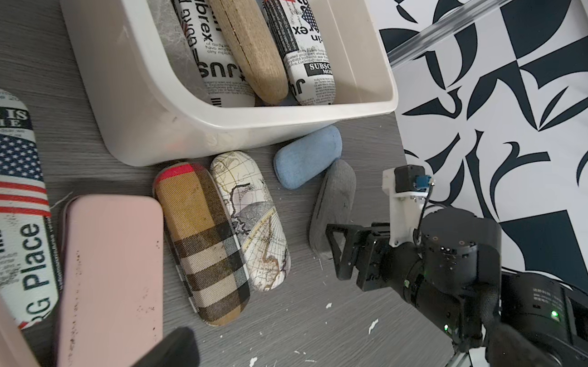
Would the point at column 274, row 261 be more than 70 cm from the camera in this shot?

no

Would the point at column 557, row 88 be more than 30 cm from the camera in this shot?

yes

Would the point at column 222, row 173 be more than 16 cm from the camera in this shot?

yes

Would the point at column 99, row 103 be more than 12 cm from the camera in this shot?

yes

